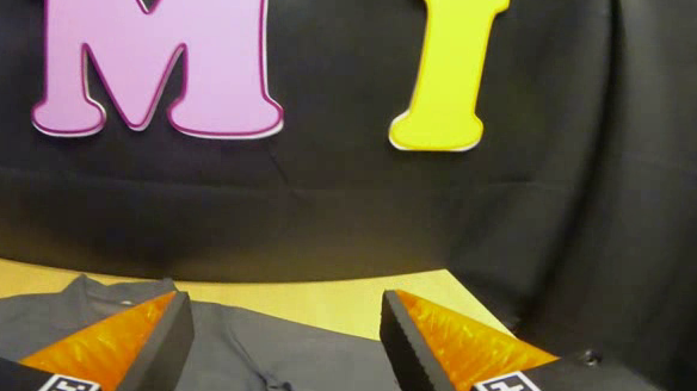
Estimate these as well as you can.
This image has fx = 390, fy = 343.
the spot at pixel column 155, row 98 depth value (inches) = 19
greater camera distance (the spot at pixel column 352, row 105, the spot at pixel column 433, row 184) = spot at pixel column 433, row 184
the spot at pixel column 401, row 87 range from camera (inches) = 23
